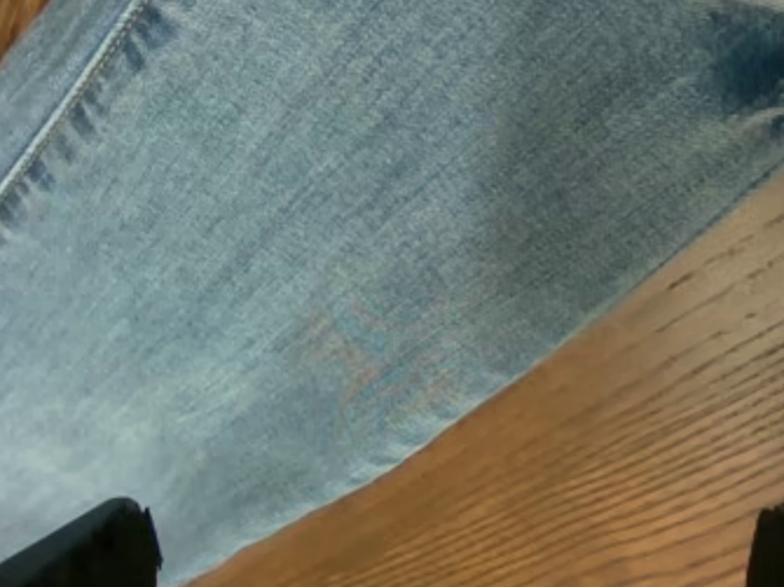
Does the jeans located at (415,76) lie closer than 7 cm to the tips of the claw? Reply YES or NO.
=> NO
